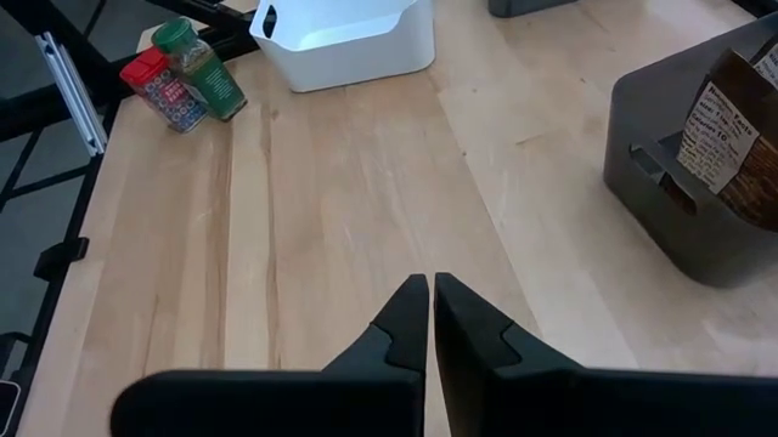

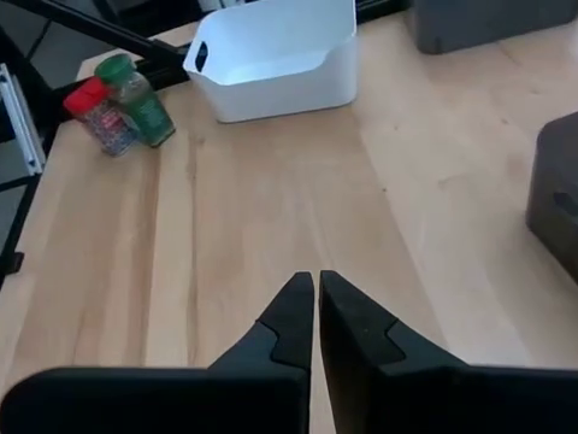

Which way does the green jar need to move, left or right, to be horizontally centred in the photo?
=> Right
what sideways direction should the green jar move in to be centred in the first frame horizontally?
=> Right
